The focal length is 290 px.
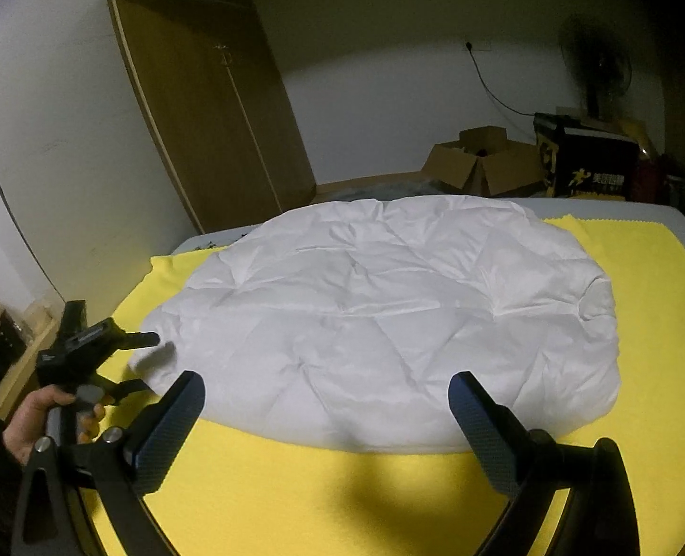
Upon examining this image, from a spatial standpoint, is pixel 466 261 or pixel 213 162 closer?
pixel 466 261

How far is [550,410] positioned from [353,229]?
12.69 inches

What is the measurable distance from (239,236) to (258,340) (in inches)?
18.01

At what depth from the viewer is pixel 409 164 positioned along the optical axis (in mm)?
1659

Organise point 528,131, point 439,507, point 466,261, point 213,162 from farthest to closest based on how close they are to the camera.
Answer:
1. point 528,131
2. point 213,162
3. point 466,261
4. point 439,507

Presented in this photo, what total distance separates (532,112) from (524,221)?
156.5 centimetres

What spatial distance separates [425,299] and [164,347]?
302mm

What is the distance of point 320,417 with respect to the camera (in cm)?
20.4

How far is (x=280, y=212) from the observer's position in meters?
1.47

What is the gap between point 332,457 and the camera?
21.3 cm

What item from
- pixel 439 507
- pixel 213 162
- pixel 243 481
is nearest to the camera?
pixel 439 507

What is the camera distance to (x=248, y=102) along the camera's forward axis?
1.17 m

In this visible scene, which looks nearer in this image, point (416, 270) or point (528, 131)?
point (416, 270)

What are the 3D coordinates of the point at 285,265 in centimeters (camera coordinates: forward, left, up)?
(36.2, 7.1, 1.6)

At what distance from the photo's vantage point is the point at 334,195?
1.79 m

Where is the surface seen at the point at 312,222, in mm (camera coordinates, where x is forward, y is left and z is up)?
(424, 44, 82)

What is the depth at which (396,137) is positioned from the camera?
5.168ft

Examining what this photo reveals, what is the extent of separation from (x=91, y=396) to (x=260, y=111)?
1.45 meters

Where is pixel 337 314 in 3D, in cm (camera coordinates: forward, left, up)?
(27.6, 0.4, -3.5)

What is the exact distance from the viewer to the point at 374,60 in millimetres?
1291

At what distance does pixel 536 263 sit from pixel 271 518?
0.34m

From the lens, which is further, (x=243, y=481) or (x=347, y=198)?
(x=347, y=198)

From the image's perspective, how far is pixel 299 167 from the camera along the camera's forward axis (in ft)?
5.54
